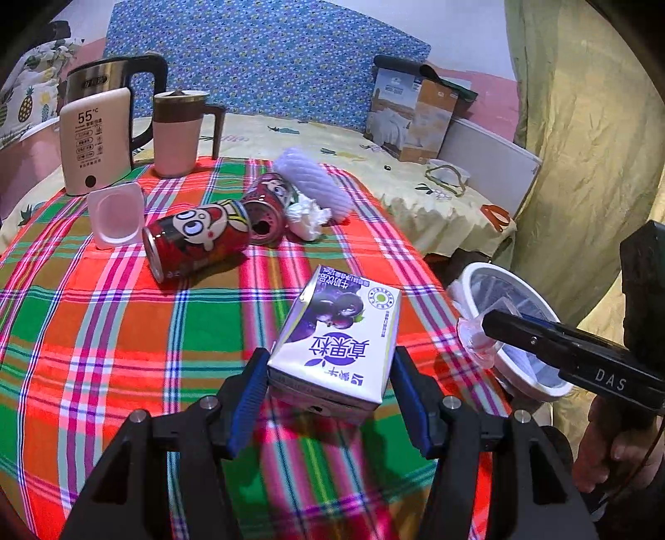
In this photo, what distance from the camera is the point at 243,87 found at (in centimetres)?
97.5

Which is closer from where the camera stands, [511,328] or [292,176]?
[511,328]

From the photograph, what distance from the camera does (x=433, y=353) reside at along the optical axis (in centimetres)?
19.8

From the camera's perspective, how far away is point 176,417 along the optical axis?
0.07 meters

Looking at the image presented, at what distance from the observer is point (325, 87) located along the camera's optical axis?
3.653ft

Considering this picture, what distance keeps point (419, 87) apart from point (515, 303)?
3.624ft

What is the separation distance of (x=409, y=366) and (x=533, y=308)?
0.40 m

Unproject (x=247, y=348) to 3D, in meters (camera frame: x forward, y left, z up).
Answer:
(0.161, 0.053, -0.040)

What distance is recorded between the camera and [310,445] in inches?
4.91

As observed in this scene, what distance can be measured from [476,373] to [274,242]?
0.23 metres

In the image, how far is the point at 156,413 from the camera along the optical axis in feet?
0.36

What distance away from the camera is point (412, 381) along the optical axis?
0.09 m

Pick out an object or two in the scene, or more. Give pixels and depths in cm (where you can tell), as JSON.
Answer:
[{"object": "bin", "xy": [474, 278]}, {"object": "curtain", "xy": [582, 165]}, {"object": "kettle", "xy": [96, 137]}, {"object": "white yogurt cup", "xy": [116, 212], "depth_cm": 17.1}, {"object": "crumpled tissue", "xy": [307, 214], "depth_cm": 24.3}, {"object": "white foam sleeve", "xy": [315, 187], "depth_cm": 26.5}]

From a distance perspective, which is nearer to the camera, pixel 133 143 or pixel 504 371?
pixel 504 371

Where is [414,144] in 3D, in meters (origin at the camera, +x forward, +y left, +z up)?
(1.135, -0.450, 0.749)

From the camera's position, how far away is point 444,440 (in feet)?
0.20

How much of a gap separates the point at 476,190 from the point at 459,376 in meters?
1.28

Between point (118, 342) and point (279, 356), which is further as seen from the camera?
point (118, 342)
